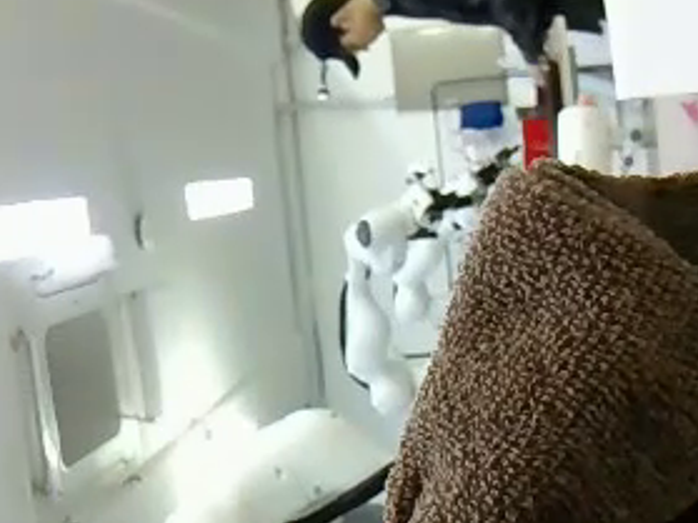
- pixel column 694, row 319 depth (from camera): 116mm
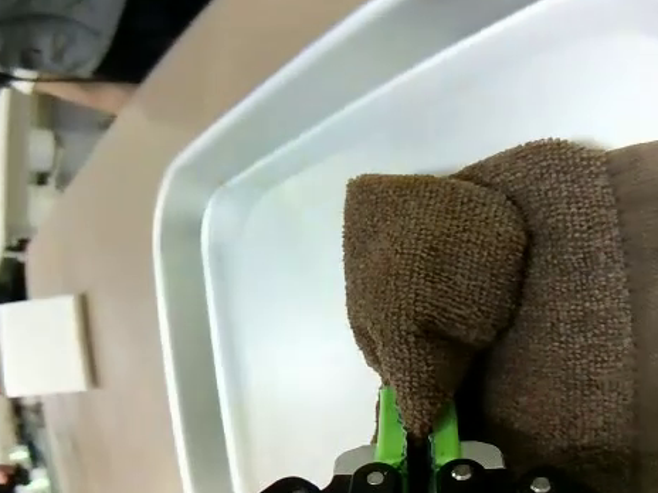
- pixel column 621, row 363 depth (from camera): 109mm
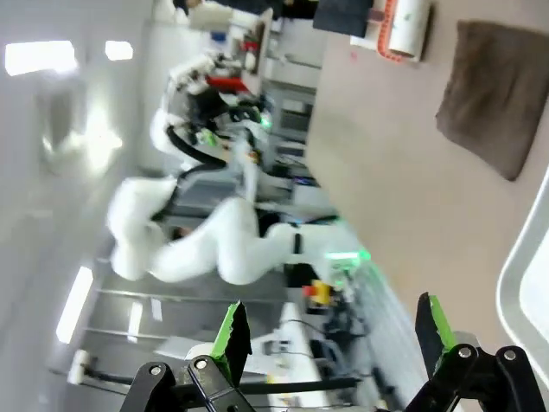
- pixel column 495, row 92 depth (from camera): 273mm
